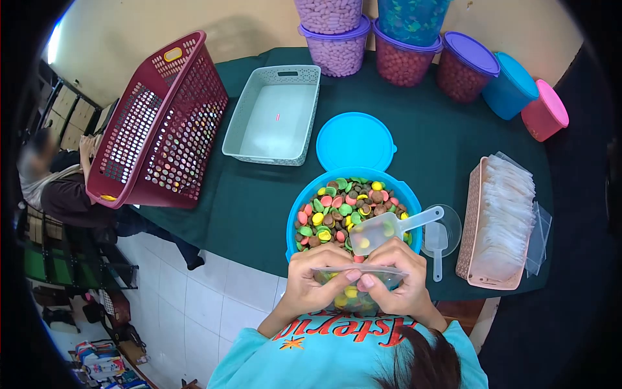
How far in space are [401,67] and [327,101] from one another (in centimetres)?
25.2

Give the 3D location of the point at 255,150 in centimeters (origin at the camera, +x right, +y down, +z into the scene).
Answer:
(-17.1, -10.6, 53.7)

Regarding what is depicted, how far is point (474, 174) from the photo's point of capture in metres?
0.401

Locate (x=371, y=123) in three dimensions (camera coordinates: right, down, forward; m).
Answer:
(0.150, -0.175, 0.503)

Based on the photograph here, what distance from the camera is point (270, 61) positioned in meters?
0.671

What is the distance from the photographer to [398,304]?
165mm

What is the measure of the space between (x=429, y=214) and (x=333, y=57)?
0.496m

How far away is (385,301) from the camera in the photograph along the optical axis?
167 mm

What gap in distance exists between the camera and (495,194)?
33.2 centimetres

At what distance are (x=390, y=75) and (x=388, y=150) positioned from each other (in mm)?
257

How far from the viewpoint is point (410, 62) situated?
1.393 ft

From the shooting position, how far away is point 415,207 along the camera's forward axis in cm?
27.9

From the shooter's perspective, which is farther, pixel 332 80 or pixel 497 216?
pixel 332 80

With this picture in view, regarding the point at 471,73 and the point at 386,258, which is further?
the point at 471,73

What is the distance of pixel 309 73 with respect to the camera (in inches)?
21.43

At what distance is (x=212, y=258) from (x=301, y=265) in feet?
4.591

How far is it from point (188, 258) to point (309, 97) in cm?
126.0

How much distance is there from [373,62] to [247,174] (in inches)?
21.84

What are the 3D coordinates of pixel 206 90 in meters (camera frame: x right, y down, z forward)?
(-0.335, -0.298, 0.486)

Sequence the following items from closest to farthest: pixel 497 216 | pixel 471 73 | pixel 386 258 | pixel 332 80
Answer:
pixel 386 258
pixel 497 216
pixel 471 73
pixel 332 80

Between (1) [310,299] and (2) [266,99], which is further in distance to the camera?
(2) [266,99]

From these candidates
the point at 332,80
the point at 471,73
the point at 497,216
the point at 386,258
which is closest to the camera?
the point at 386,258

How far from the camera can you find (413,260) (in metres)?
0.169
